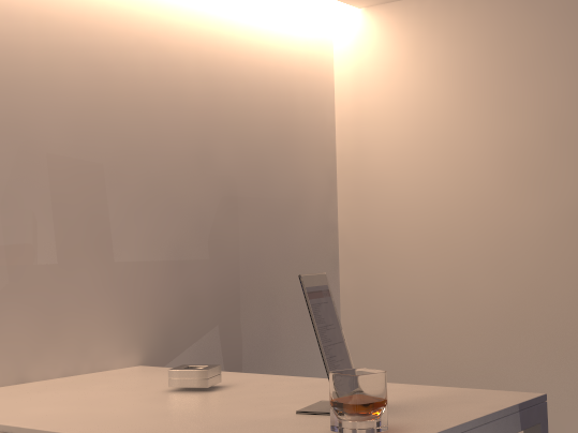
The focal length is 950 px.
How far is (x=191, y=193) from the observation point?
3.64 metres

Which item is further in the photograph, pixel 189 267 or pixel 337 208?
pixel 337 208

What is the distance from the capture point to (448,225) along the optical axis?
13.5 feet

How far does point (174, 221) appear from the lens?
3558mm

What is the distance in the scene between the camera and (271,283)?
4.02 metres

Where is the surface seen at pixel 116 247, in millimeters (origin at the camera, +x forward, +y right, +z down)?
(3322, -600, 106)

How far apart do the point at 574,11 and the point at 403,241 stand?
1219 millimetres

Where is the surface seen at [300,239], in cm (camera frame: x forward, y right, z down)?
(420, 5, 10)

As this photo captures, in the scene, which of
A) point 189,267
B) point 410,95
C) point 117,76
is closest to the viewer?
point 117,76

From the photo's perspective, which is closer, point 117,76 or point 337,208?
point 117,76

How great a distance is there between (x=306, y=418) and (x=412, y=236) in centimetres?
209

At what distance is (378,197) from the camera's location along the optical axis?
4.32m

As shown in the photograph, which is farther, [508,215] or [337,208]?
[337,208]

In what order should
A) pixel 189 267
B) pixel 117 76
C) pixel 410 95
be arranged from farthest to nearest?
pixel 410 95, pixel 189 267, pixel 117 76

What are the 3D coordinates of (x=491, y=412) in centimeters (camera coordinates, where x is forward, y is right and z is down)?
(224, 48, 46)

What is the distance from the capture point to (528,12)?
12.8ft

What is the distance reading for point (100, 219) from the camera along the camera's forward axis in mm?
3267

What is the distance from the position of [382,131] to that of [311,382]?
68.8 inches

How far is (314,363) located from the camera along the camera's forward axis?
167 inches

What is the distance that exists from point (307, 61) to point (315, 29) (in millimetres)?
178

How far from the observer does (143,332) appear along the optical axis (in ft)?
11.2

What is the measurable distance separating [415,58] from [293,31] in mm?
558

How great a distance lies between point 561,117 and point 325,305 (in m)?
1.86
